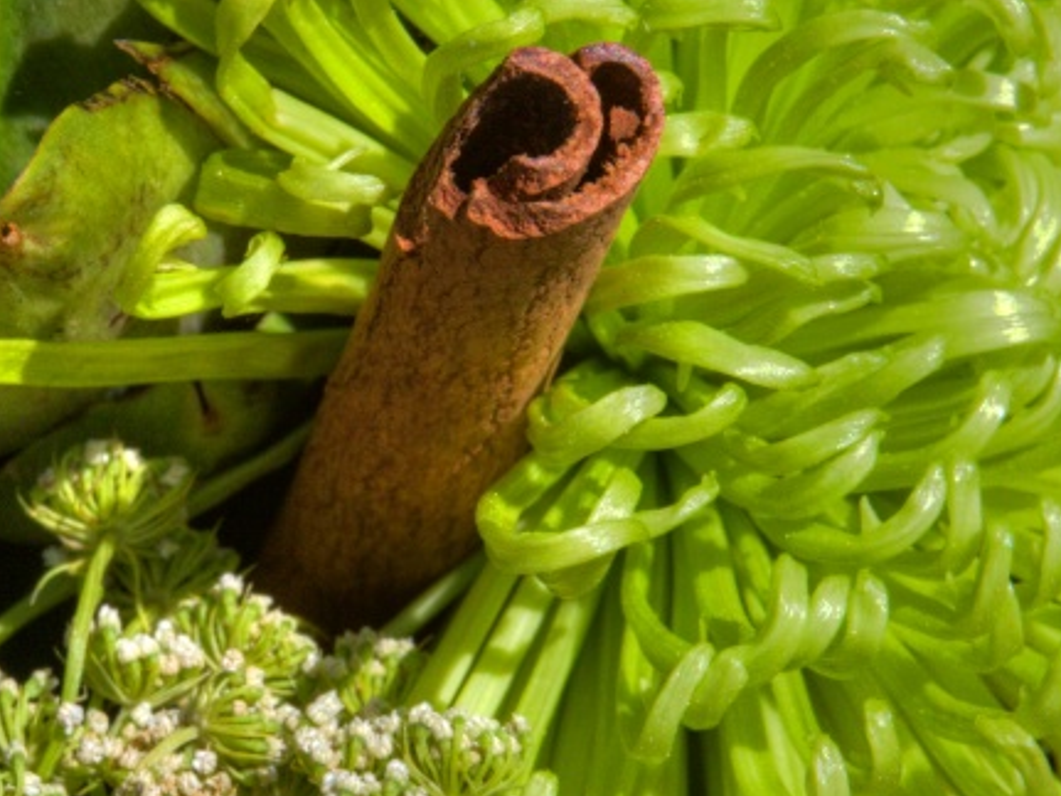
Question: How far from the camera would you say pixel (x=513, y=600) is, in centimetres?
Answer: ~24.2 cm

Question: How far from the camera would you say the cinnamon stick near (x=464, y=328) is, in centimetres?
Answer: ~22.0 cm

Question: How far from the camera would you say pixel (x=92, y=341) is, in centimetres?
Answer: ~23.5 cm

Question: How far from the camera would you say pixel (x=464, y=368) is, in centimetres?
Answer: ~22.5 cm

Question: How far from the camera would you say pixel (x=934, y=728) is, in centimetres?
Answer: ~24.1 cm

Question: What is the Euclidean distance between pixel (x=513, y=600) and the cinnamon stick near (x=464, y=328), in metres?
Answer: ~0.030 m

